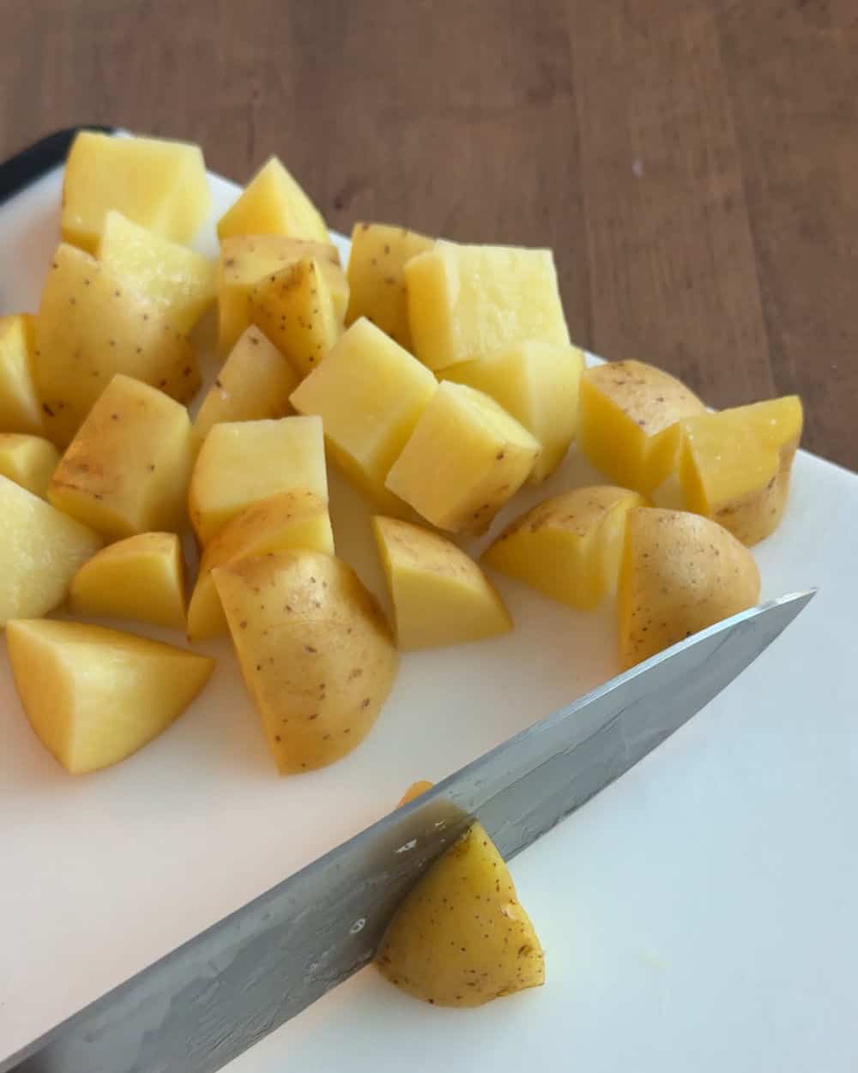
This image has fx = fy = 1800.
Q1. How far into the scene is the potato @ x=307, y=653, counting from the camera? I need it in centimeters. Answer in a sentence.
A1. The distance from the camera to the potato @ x=307, y=653 comes out to 31.0cm.

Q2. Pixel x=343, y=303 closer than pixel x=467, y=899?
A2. No.

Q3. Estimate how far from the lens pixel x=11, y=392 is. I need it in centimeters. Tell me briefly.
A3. The camera depth at pixel x=11, y=392 is 34.9cm.

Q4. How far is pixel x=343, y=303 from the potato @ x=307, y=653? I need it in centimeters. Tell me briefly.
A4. From pixel x=343, y=303 to the potato @ x=307, y=653 it is 8.0cm.

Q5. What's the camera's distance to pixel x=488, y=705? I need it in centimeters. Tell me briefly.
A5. Pixel x=488, y=705 appears at a camera distance of 32.4cm.

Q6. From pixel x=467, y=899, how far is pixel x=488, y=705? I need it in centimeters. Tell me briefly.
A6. The straight-line distance between pixel x=467, y=899 and pixel x=488, y=705 is 4.4cm.

